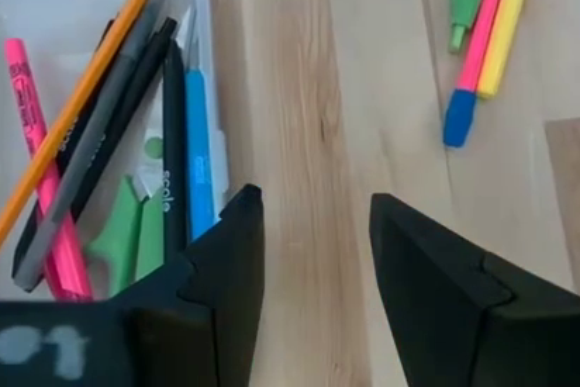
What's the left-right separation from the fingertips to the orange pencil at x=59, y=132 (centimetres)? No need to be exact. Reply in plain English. The lateral offset of the orange pencil at x=59, y=132 from the gripper fingertips is 11 centimetres left.
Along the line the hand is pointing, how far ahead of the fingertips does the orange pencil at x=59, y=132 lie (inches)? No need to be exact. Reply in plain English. The approach depth from the fingertips to the orange pencil at x=59, y=132 is about 4 inches.
